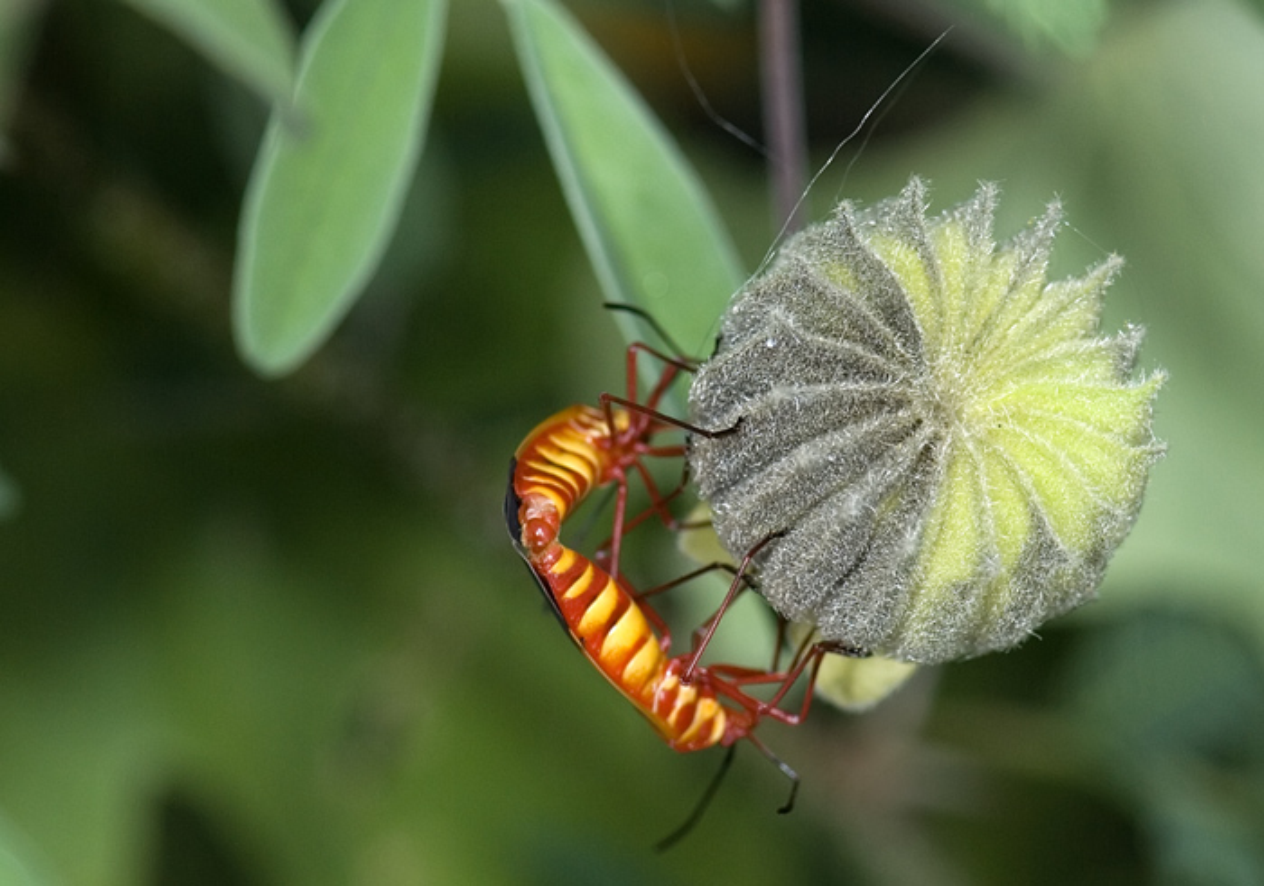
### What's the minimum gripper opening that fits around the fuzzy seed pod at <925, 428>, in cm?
2.0 centimeters

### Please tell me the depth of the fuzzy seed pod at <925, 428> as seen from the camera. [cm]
9.4 centimeters

